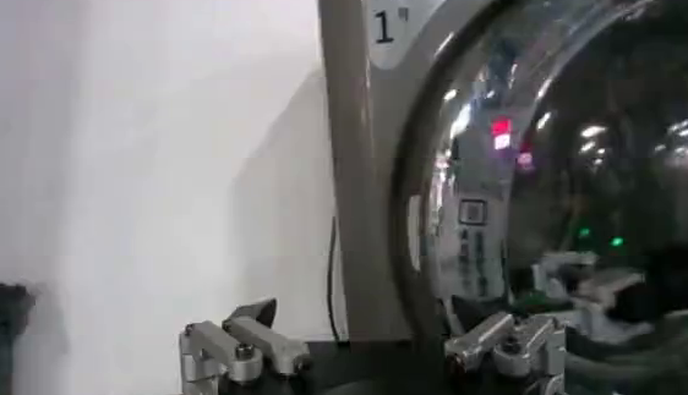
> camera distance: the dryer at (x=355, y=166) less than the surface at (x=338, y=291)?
yes
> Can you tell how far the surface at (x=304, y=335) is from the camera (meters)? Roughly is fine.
about 1.3 m
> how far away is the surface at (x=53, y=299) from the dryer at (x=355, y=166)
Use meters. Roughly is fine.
about 1.3 m
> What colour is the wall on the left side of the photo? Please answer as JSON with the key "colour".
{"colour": "white"}
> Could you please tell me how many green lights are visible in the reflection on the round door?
Two green lights.
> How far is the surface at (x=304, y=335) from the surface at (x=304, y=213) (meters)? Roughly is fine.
about 0.4 m
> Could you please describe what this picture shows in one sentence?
A close view of a grey front-loading laundry machine with a shiny, reflective round door beside a white wall, with metal gripper parts along the bottom edge.
